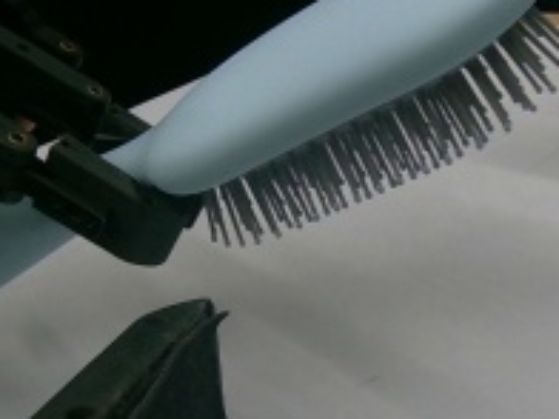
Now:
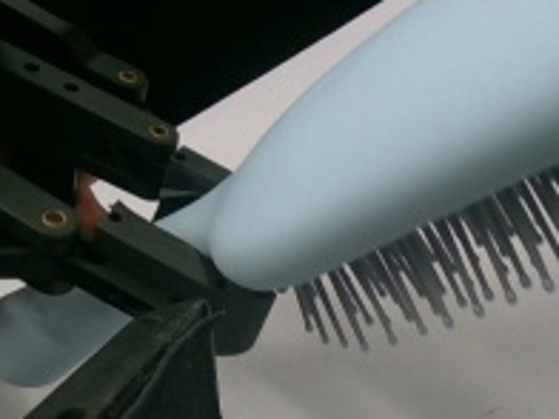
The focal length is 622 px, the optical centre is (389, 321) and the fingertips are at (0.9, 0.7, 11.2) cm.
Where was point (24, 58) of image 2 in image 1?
out of view
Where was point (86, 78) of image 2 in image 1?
[34, 42]
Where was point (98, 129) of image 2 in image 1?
[44, 84]
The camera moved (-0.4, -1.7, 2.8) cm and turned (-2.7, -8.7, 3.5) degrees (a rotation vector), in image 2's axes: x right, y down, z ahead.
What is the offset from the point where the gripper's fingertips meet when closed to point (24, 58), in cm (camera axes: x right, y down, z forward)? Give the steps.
Same point in image 1: out of view, so can't triangulate
Depth by eye ≈ 15.0 cm
Right of the camera = (x - centre x) · depth / focal length = (24 - 389) · 15.0 / 622 = -8.8 cm
Down from the camera = (y - centre y) · depth / focal length = (58 - 321) · 15.0 / 622 = -6.3 cm
Offset = (right, down, depth) - fingertips = (-8.8, -6.3, 15.0) - (0.9, 0.7, 11.2) = (-9.7, -7.0, 3.8) cm
Would the fingertips close on that exact spot? no
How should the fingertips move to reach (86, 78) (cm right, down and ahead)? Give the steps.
Same point in image 1: (34, 42)
Lens distortion: too large to triangulate
Depth by eye ≈ 15.9 cm
Right of the camera = (x - centre x) · depth / focal length = (86 - 389) · 15.9 / 622 = -7.7 cm
Down from the camera = (y - centre y) · depth / focal length = (78 - 321) · 15.9 / 622 = -6.2 cm
Offset = (right, down, depth) - fingertips = (-7.7, -6.2, 15.9) - (0.9, 0.7, 11.2) = (-8.6, -6.9, 4.7) cm
Would the fingertips close on that exact spot? no
